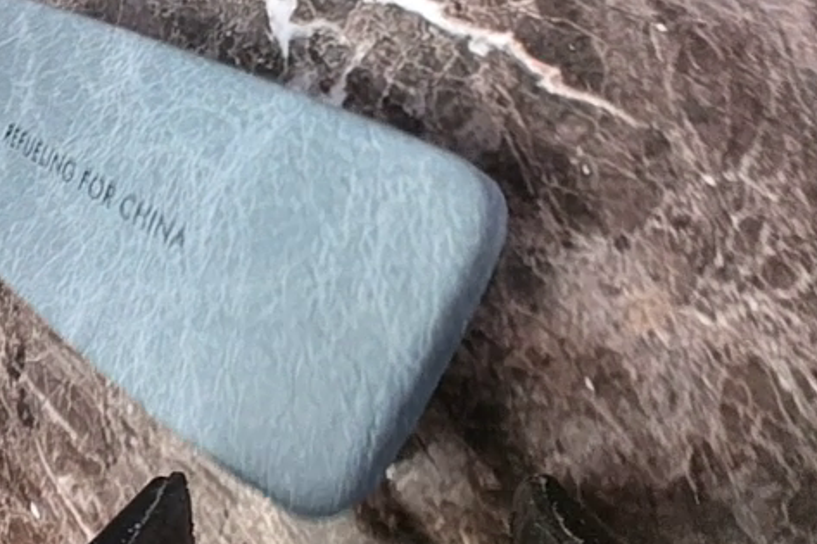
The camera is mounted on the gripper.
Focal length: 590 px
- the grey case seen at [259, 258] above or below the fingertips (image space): above
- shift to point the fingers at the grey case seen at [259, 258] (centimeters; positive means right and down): [-1.5, -3.9]
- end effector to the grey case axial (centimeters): 2.1
